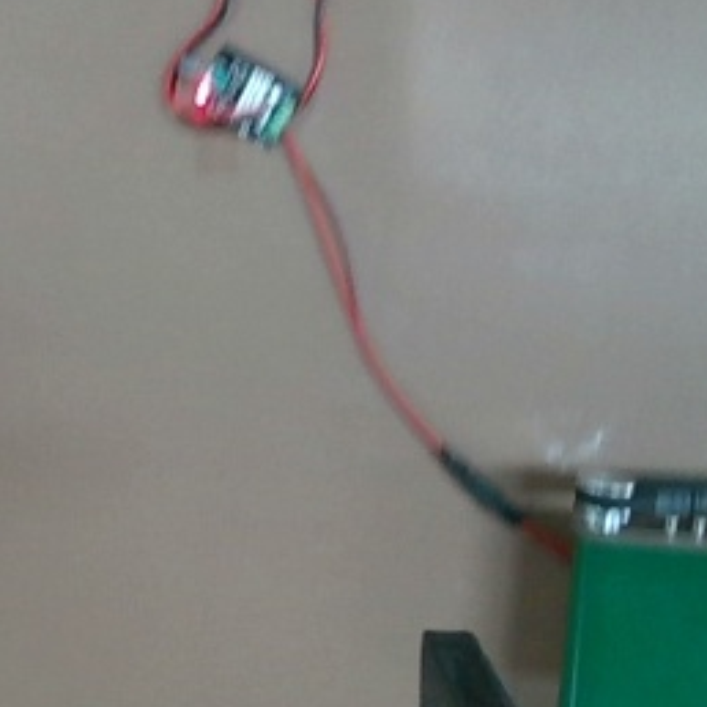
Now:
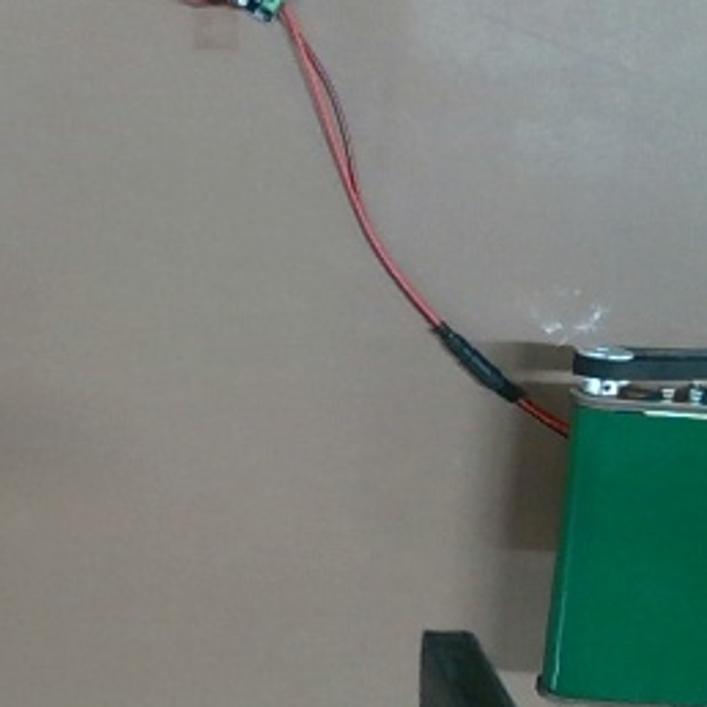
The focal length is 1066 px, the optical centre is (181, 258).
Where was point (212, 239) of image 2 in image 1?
[213, 362]
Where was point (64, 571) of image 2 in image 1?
[62, 694]
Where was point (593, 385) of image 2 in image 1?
[596, 513]
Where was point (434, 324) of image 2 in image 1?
[436, 448]
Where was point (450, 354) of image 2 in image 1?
[453, 477]
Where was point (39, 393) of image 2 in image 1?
[40, 514]
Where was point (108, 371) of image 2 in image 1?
[108, 492]
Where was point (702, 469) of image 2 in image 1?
[706, 603]
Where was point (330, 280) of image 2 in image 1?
[331, 403]
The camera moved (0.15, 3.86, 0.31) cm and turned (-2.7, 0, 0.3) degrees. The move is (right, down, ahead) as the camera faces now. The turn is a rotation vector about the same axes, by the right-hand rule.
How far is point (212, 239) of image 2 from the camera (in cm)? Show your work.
Same point in image 1: (213, 362)
Lens distortion: small
Corrected for the turn = (213, 362) rotated by (2.7, 0, -0.3) degrees = (213, 311)
Shift in y = 311 − 239 = 72 px
Pixels from centre = 311 − 258 = 53 px
Depth = (focal length × move down − pixels from centre × move ahead) / shift = (1066 × 3.86 − 53 × 0.31) / 72 = (4114.76 − 16.43) / 72 = 4098.33 / 72 = 56.9 cm
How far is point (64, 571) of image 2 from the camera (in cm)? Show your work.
Same point in image 1: (62, 694)
Lens distortion: small
Corrected for the turn = (62, 694) rotated by (2.7, 0, -0.3) degrees = (66, 637)
Shift in y = 637 − 571 = 66 px
Pixels from centre = 637 − 258 = 379 px
Depth = (focal length × move down − pixels from centre × move ahead) / shift = (1066 × 3.86 − 379 × 0.31) / 66 = (4114.76 − 117.49) / 66 = 3997.27 / 66 = 60.6 cm
